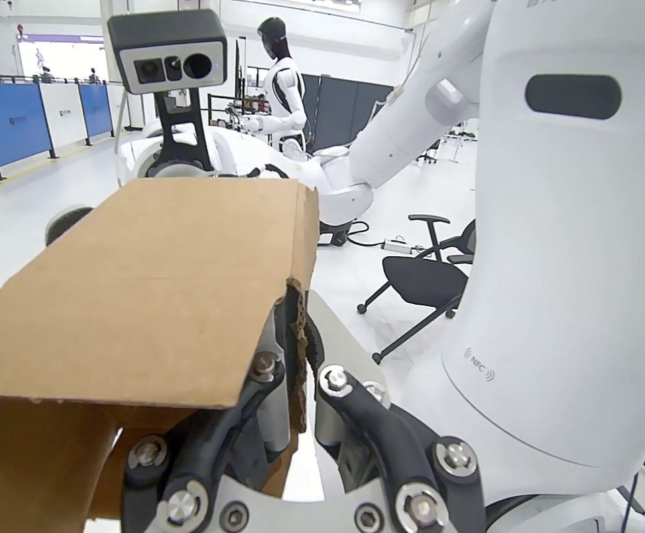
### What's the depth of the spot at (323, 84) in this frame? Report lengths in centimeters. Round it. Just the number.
522

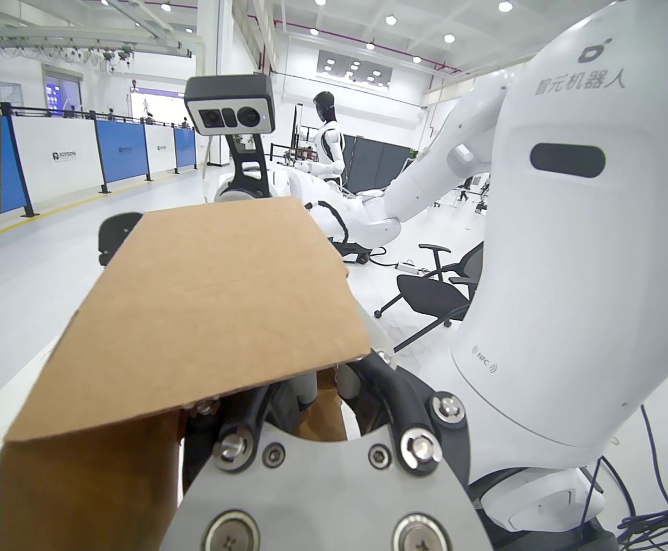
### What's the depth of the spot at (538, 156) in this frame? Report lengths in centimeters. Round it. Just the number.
22

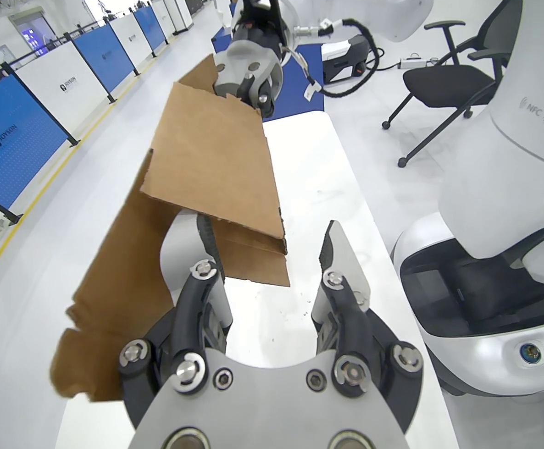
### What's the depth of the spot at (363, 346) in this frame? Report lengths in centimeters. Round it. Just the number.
6

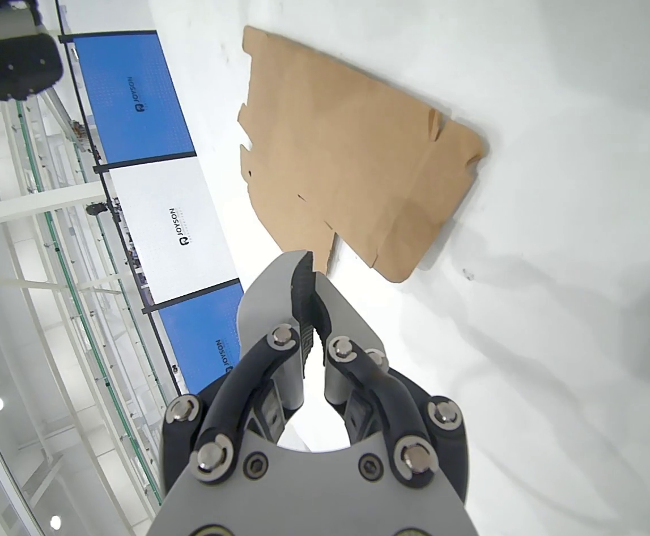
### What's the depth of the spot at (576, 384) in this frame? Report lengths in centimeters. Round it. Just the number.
9

